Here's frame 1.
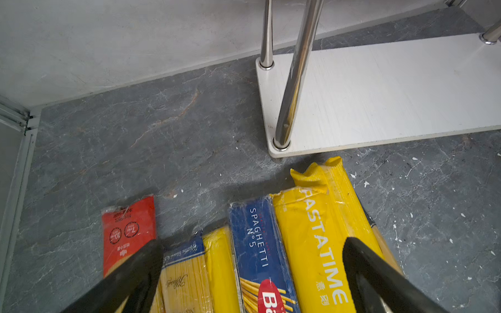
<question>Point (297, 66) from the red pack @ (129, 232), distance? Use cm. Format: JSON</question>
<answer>{"value_cm": 31.3}</answer>
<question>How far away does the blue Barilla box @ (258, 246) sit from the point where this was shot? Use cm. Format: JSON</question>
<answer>{"value_cm": 25.0}</answer>
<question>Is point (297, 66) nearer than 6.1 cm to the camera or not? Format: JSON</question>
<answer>{"value": false}</answer>
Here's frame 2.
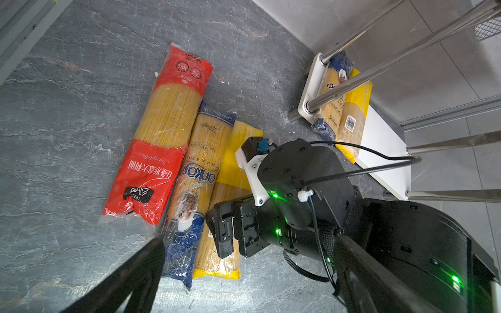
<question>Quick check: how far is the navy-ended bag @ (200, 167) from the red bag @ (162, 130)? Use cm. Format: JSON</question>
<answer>{"value_cm": 8.3}</answer>
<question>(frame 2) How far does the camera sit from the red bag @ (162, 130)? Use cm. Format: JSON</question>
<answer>{"value_cm": 28.2}</answer>
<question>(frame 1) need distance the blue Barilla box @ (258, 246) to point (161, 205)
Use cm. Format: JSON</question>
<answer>{"value_cm": 18.9}</answer>
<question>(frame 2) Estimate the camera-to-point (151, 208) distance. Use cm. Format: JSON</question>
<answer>{"value_cm": 25.6}</answer>
